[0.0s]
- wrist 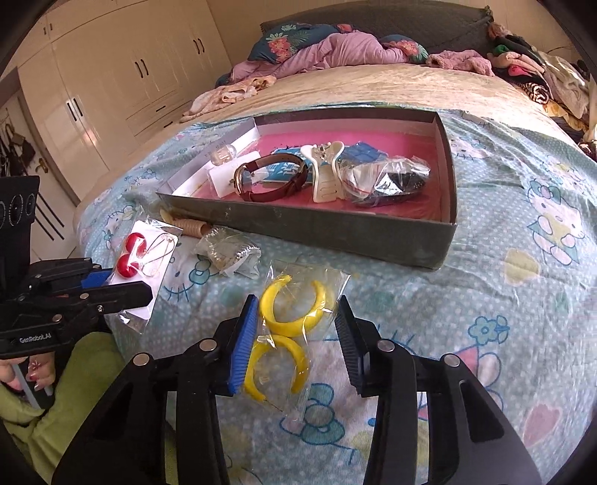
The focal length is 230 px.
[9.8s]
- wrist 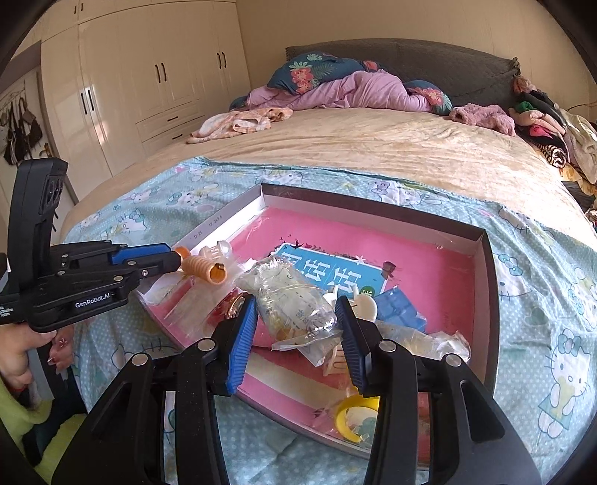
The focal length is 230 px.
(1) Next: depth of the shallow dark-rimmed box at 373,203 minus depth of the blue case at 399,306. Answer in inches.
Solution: 3.8in
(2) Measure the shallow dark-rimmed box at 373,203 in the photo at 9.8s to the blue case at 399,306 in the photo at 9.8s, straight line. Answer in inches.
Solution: 5.3in
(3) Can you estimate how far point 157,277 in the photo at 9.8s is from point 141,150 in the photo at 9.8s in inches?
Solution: 84.3in
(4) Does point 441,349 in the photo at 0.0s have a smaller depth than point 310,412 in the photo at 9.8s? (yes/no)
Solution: Yes
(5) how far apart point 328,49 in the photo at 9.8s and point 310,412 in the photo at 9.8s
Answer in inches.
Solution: 92.8in
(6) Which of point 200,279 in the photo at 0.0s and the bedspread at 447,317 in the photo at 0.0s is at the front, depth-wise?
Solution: The bedspread at 447,317 in the photo at 0.0s
